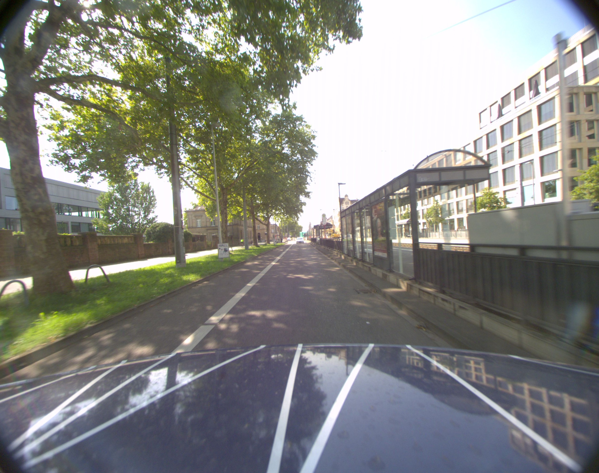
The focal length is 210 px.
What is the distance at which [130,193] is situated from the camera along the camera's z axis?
33817 mm

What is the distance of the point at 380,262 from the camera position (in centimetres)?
681

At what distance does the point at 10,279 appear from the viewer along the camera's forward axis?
1113 cm

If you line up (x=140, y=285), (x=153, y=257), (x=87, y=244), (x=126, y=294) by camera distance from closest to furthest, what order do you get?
(x=126, y=294) < (x=140, y=285) < (x=87, y=244) < (x=153, y=257)

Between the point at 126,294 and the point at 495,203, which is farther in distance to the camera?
the point at 495,203

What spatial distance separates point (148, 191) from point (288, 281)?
4014 centimetres

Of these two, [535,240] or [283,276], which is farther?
[283,276]

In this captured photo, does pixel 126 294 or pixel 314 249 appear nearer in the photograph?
pixel 126 294

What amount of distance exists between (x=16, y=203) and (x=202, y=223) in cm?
5230

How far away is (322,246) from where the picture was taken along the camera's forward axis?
81.5ft

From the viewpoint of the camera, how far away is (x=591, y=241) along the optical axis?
1868mm

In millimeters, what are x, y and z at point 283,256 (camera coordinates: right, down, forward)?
(-1381, 1494, 17331)

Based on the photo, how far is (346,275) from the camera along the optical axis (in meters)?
8.68

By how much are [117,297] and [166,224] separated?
70.6ft

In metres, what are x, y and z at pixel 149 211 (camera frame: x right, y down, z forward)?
(-26.09, -4.65, 36.34)

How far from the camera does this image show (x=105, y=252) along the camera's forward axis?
16.9 metres

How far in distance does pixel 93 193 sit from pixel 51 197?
930cm

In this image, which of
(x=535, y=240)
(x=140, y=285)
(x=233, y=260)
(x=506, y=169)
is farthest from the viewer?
(x=506, y=169)

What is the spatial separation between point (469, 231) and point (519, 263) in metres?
0.76

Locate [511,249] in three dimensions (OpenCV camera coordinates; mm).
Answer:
(2556, 123, 2551)

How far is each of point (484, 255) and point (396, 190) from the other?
2828 mm

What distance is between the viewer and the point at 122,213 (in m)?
33.0

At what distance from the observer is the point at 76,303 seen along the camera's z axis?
18.0 feet
